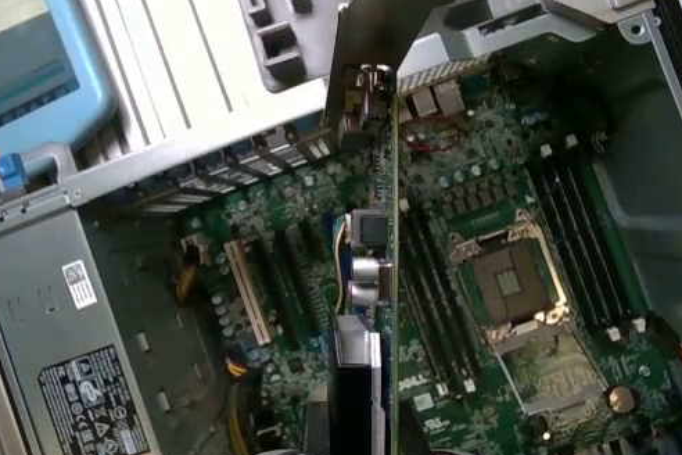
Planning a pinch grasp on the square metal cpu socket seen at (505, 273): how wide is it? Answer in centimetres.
Approximately 4.6 cm.
